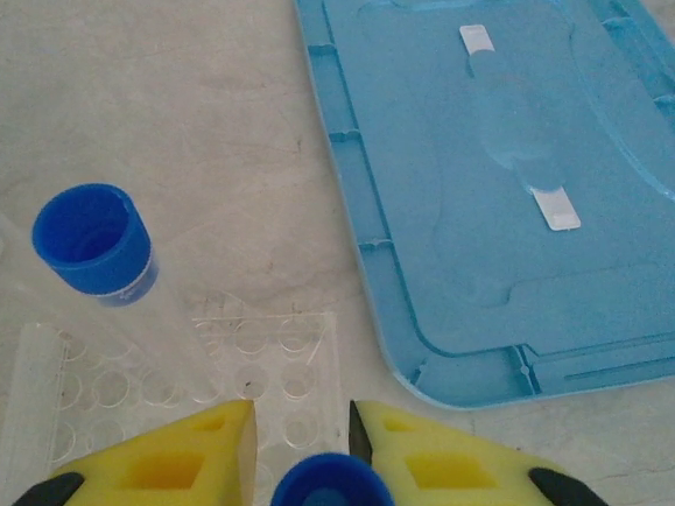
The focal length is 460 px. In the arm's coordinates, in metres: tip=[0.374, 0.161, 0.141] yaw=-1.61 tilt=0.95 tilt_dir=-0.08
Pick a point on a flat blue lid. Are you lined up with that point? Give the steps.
Flat blue lid: pixel (500, 168)
Going straight down, the gripper lands at: (291, 457)
Offset right in the image: about 0.126 m
Offset up in the image: about 0.157 m
Image right, in the arm's axes = (cos(yaw), sin(yaw)) = (cos(-1.61), sin(-1.61)) = (-0.039, -0.999)
Image up, in the arm's axes = (-sin(yaw), cos(yaw)) = (0.999, -0.039)
Move = offset right * image right + offset up * image up = 0.126 * (-0.039, -0.999) + 0.157 * (0.999, -0.039) = (0.152, -0.132) m
New position = tip + move = (0.374, 0.161) + (0.152, -0.132) = (0.526, 0.029) m
Length of the move = sqrt(0.152^2 + (-0.132)^2) = 0.201 m
Lined up (within 0.02 m)? 0.201 >= 0.02, so no
